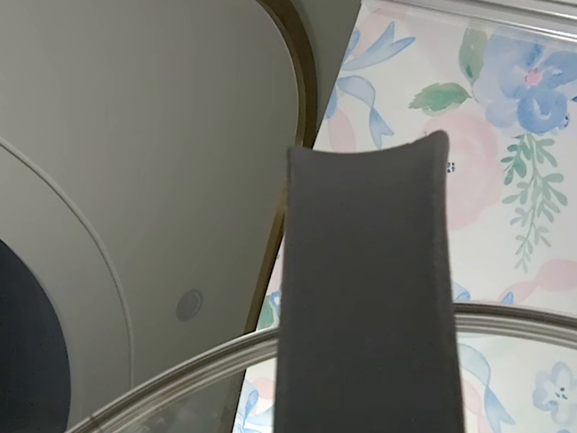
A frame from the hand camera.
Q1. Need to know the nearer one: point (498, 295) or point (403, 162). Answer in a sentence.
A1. From the camera's viewpoint, the closer of point (498, 295) and point (403, 162) is point (403, 162).

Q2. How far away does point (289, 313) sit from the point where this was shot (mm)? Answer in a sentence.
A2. From the viewpoint of this photo, point (289, 313) is 92 mm away.

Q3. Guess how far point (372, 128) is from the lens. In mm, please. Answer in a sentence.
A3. The camera depth at point (372, 128) is 801 mm.

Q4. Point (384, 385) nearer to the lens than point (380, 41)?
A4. Yes.

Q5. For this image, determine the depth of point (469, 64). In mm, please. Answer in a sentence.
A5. The estimated depth of point (469, 64) from the camera is 716 mm.

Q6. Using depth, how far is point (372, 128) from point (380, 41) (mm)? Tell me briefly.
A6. Straight-line distance, point (372, 128) to point (380, 41): 122 mm.

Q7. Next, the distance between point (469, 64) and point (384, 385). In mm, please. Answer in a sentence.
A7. Going straight from point (469, 64) to point (384, 385) covers 711 mm.

